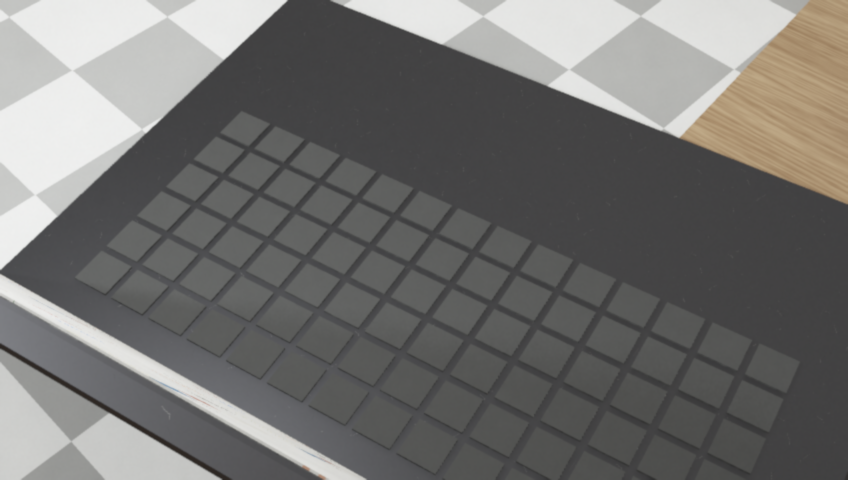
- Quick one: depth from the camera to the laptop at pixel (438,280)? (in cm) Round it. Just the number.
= 43
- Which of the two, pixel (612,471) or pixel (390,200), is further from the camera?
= pixel (390,200)
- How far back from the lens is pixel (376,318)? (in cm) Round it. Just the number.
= 42
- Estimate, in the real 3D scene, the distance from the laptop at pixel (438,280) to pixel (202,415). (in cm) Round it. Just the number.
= 25
